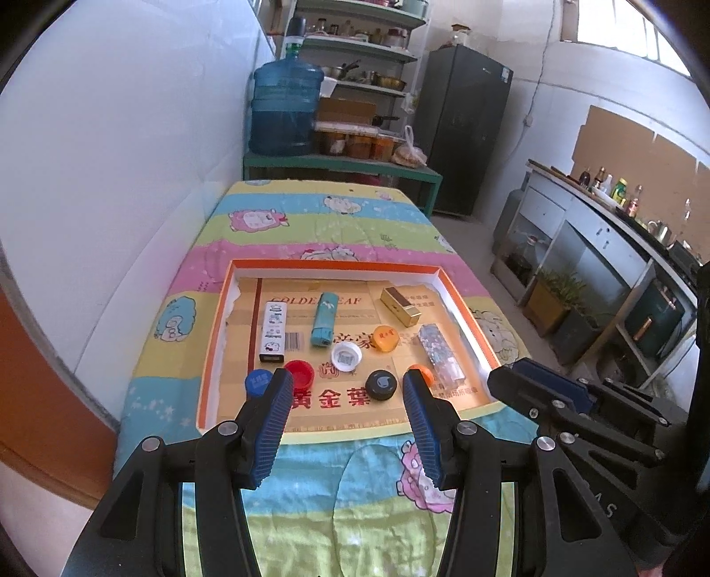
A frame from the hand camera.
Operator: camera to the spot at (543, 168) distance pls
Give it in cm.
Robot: Approximately 102.3 cm.
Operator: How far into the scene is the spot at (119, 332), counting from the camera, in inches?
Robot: The camera is 8.0 in from the spot at (119, 332).
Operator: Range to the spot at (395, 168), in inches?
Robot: Roughly 39.7 in.
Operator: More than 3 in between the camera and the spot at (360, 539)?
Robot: yep
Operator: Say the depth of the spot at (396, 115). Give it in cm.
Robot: That's 185.2 cm.
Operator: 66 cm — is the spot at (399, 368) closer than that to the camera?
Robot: yep
